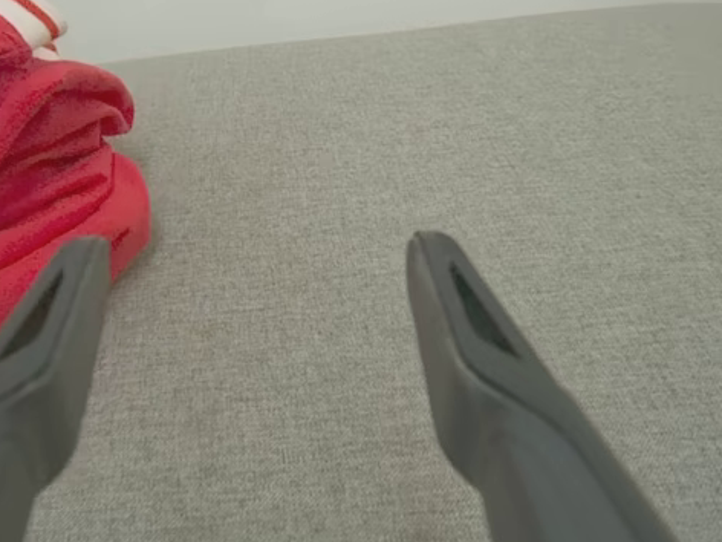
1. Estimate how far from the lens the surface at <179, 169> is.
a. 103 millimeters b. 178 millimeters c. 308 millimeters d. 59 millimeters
c
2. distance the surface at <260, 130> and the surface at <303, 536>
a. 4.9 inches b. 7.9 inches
b
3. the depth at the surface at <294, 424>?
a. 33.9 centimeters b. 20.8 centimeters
b
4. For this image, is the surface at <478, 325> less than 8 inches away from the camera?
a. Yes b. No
a
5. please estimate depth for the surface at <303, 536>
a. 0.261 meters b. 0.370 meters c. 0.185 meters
c
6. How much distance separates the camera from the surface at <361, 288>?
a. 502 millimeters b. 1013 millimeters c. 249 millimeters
c
